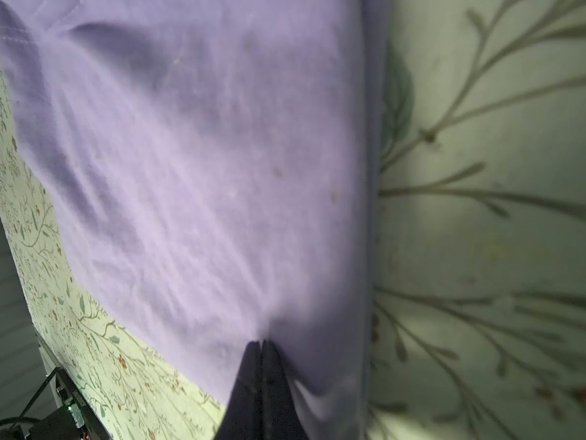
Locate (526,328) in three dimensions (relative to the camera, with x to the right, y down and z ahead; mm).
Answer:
(52, 23, 64)

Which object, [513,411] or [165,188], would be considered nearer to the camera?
[513,411]

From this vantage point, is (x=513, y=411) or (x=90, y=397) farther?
(x=90, y=397)

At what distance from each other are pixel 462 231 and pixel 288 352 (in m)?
0.069

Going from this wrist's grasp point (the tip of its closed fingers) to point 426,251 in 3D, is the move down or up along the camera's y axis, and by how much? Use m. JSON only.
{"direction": "up", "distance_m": 0.041}

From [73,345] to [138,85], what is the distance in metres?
0.418

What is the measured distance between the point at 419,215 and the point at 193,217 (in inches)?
2.88

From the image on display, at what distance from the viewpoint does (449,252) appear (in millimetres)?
67

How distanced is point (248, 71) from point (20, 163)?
371 mm

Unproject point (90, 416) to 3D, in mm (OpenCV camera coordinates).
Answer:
(-318, 289, 355)

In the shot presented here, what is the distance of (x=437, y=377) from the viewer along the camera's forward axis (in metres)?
0.077

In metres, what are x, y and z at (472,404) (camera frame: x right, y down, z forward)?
(0.048, 0.046, 0.074)

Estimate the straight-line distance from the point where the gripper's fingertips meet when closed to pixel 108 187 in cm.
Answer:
10.2

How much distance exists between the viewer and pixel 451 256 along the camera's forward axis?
0.068 metres

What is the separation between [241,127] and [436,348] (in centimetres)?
8.1

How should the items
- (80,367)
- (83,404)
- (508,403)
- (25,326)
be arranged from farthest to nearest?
(25,326) > (83,404) > (80,367) > (508,403)

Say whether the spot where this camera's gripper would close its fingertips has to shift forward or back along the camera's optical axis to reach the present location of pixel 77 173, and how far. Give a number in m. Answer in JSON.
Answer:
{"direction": "forward", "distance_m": 0.027}

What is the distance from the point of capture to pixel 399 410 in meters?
0.086

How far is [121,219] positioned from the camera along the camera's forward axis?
4.54 inches

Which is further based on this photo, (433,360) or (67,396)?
(67,396)

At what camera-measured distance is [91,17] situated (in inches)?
3.41

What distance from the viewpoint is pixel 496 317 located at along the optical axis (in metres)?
0.066

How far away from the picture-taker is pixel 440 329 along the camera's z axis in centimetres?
7.3

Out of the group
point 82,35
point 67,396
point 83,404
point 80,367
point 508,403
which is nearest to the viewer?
point 508,403

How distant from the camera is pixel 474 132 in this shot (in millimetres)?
59

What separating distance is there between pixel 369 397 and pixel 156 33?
136 millimetres

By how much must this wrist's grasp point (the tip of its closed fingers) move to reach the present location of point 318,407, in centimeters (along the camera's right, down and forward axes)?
(2.2, 1.7, 0.1)
